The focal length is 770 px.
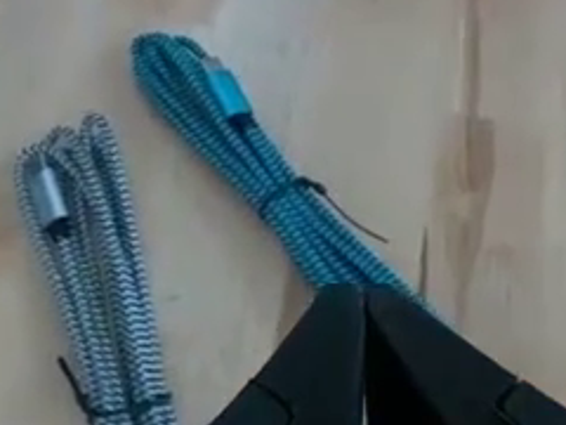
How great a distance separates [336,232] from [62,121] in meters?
0.103

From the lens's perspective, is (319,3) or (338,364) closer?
(338,364)

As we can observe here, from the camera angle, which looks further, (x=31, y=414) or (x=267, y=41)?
(x=267, y=41)

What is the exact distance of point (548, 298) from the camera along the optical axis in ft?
0.844

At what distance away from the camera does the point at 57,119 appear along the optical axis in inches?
10.51

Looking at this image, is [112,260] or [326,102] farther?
[326,102]

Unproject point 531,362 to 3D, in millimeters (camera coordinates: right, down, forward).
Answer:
(81, 49, 248)

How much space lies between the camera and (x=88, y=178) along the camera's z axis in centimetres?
24.8

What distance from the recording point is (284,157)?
0.270m

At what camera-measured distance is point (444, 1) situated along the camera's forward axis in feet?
1.008

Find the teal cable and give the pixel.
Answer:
(260, 187)

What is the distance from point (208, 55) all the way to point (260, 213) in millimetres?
62

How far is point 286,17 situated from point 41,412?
0.167m

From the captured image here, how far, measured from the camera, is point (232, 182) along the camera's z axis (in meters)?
0.259

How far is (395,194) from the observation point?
26.8 centimetres

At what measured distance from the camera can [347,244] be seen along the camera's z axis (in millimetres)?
246

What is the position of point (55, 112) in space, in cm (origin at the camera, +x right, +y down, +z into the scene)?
(-7.9, -3.5, 26.8)

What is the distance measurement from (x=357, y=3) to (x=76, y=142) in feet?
0.407
